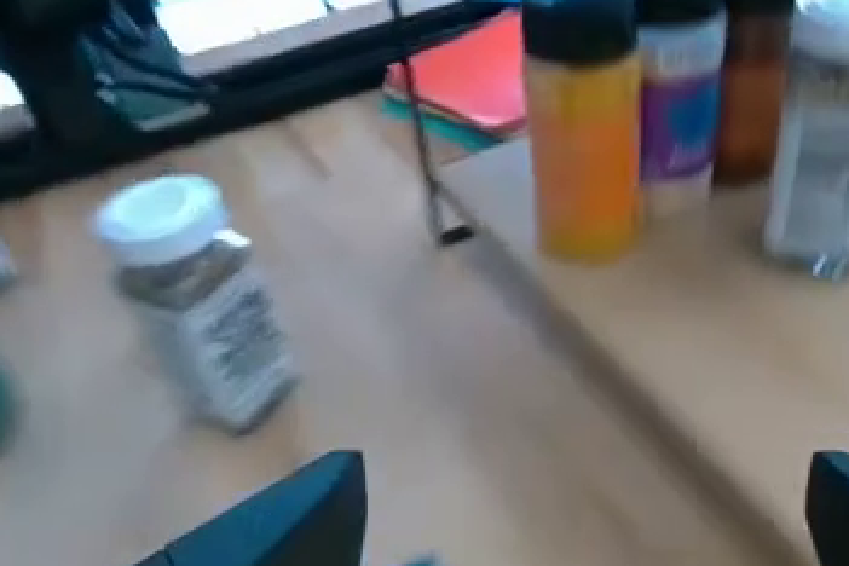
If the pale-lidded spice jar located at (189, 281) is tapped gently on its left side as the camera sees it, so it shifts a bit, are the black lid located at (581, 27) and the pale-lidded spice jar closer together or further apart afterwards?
closer together
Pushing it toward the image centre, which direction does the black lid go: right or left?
left
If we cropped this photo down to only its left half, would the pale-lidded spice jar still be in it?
yes
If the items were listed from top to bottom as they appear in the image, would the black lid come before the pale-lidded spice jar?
yes
